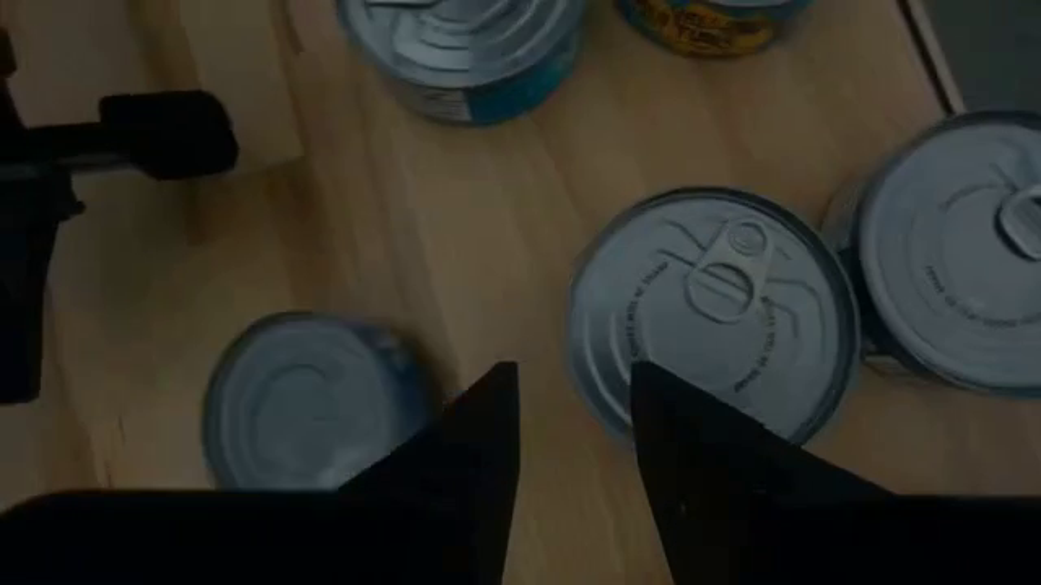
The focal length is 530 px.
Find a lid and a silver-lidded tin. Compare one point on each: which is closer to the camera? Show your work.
Lid: pixel (945, 186), depth ≈ 14.8 cm
Silver-lidded tin: pixel (475, 56), depth ≈ 17.2 cm
Depths: 14.8 < 17.2
Closer: lid
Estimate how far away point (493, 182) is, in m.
0.204
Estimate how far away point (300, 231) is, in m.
0.251
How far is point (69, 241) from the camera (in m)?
0.257
